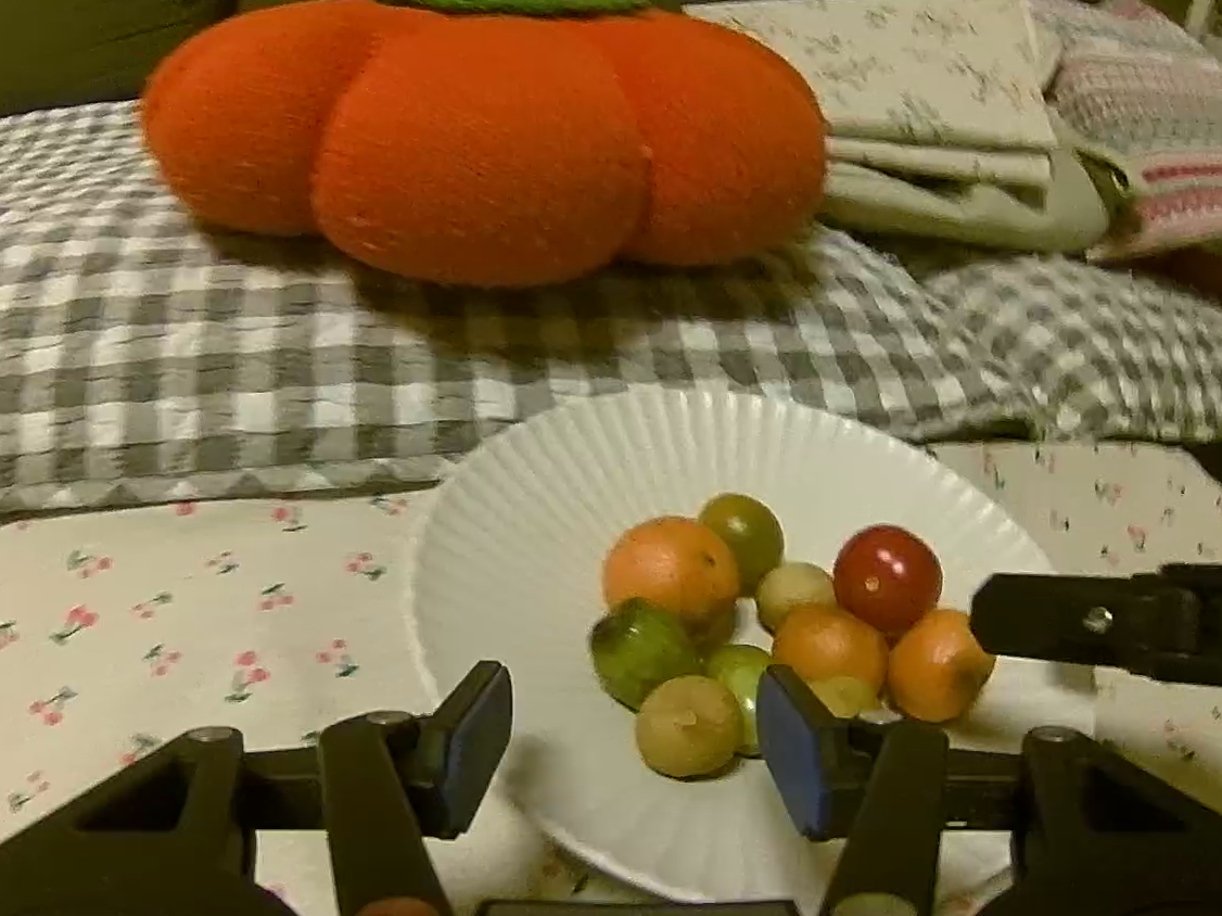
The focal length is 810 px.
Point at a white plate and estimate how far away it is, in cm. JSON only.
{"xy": [516, 537], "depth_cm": 25.5}
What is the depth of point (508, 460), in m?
0.271
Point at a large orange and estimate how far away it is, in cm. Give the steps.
Position in the image: (673, 562)
Edges: (608, 553), (738, 583)
Apparent span = √((738 - 608)² + (583 - 553)²) = 133 px
Real span ≈ 4.1 cm
Depth = focal length · real span / apparent span = 810 · 4.1 / 133 = 25.0 cm
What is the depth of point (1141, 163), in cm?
50.6
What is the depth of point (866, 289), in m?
0.422
